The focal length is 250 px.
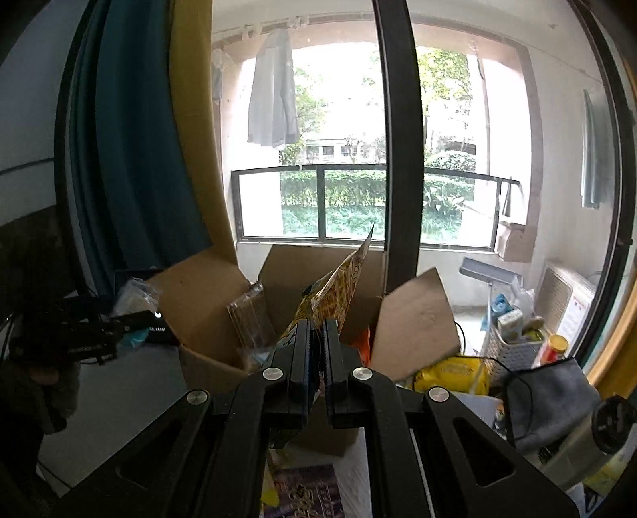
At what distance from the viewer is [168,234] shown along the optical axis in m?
0.469

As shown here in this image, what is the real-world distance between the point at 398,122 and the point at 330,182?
4.856 ft

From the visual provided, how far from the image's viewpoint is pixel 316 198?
1.910 meters

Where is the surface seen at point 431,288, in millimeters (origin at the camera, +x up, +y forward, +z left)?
(-43, 328, -163)

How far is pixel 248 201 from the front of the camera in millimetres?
2035

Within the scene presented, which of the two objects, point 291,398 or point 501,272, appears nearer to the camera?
point 291,398

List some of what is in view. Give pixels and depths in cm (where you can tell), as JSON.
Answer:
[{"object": "grey cloth", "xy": [555, 399]}, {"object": "white basket", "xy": [515, 343], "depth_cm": 28.5}, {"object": "yellow pouch", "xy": [450, 371], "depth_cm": 32.2}, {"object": "metal flask", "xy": [587, 439]}, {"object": "box", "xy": [206, 315], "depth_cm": 38.2}]

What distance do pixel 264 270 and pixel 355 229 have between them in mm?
1486

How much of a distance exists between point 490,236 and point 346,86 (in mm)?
1689

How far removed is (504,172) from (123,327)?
2.332 metres

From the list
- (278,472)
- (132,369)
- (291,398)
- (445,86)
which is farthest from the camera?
(445,86)

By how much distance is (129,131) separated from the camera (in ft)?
1.212

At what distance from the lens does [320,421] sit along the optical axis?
0.246 meters

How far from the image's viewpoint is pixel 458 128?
153.1cm

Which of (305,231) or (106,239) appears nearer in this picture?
(106,239)

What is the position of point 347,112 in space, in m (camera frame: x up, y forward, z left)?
(1.072, 1.584, -0.213)

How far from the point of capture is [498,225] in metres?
1.689

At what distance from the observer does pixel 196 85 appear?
12.47 inches
